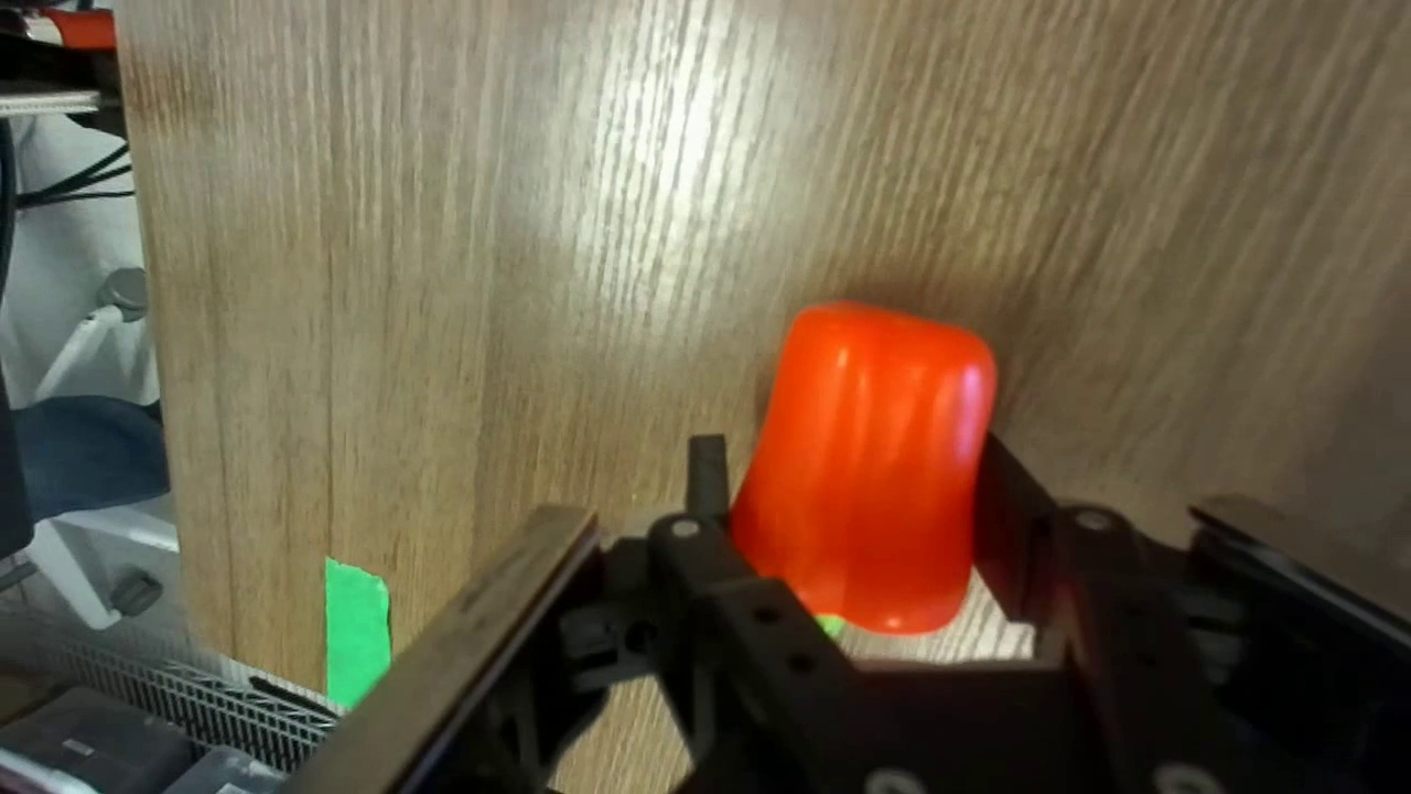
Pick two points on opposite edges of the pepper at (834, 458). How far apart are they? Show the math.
Real size ~ 4.1 cm
Endpoints: (759, 438), (973, 495)
Size in pixels = sqrt((973 - 759)**2 + (495 - 438)**2) = 221 px
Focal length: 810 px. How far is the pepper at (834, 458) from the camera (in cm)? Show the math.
Depth = focal length * real size / size in pixels = 810 * 4.1 / 221 = 15.0 cm
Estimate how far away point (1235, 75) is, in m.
0.139
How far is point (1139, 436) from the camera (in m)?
0.166
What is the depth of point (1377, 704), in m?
0.096
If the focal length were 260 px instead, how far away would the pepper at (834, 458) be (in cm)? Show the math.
Depth = focal length * real size / size in pixels = 260 * 4.1 / 221 = 4.8 cm
